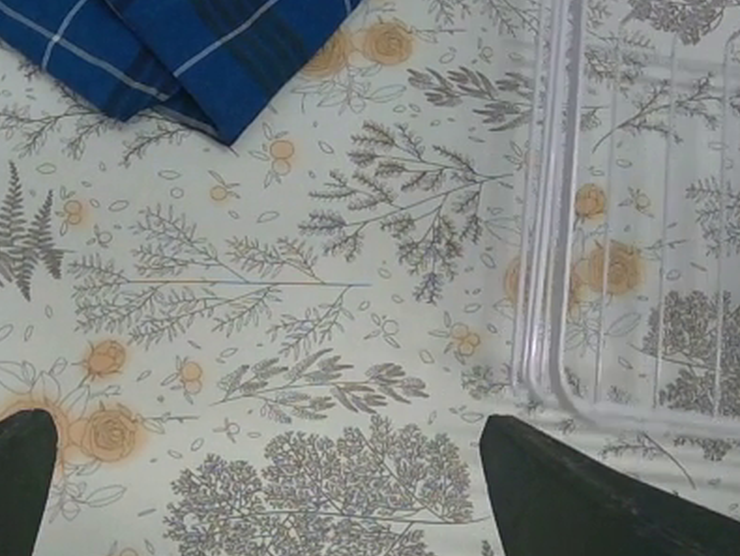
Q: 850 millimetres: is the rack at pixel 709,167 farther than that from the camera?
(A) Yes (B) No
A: (B) No
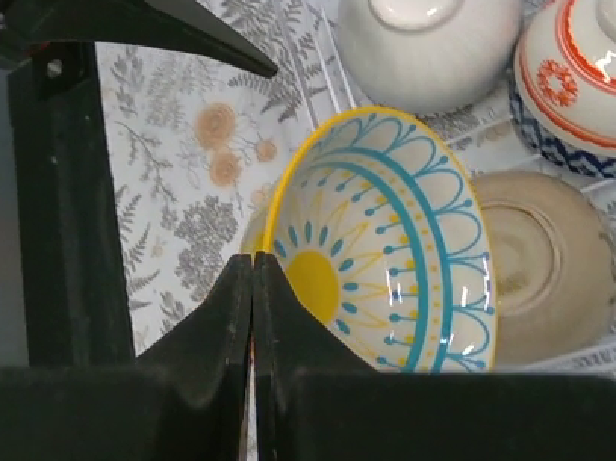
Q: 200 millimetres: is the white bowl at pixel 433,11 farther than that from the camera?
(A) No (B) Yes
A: (B) Yes
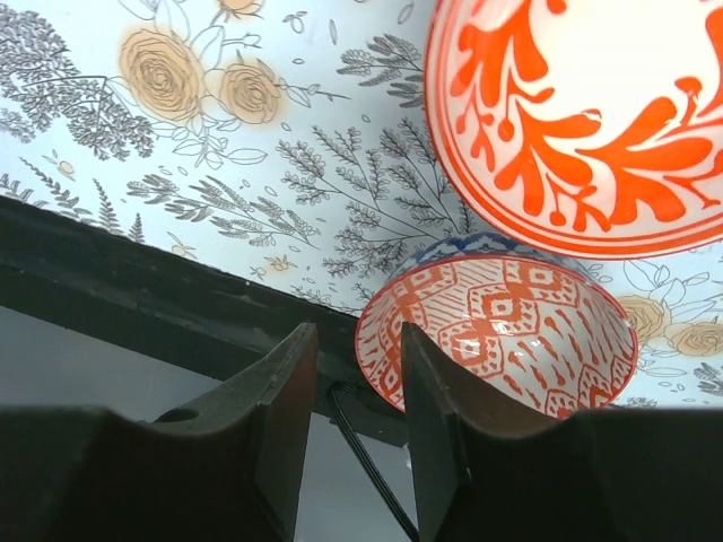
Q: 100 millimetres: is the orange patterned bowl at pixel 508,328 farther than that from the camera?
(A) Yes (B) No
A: (A) Yes
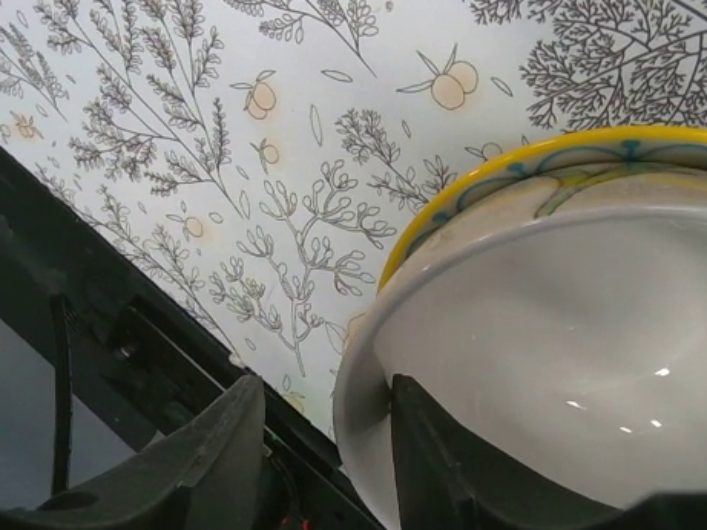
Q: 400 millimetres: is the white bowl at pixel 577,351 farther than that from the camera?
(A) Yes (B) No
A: (B) No
